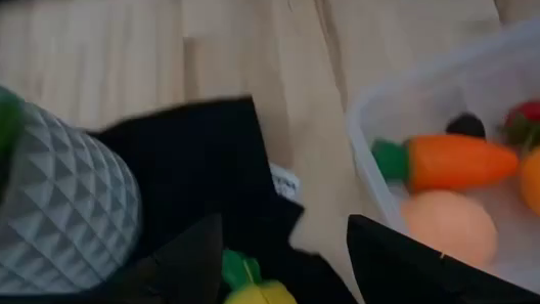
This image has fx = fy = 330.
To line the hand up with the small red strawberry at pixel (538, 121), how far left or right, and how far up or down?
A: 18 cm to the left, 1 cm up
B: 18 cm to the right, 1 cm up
B
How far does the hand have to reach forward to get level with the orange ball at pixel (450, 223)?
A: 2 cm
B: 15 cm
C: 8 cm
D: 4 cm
C
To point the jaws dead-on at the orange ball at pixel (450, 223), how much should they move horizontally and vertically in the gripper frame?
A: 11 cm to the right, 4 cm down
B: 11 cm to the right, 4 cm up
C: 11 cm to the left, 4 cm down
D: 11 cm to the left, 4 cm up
A
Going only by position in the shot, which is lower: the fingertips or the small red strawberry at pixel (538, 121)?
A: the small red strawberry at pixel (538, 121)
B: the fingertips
B
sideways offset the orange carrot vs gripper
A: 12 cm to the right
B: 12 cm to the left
A
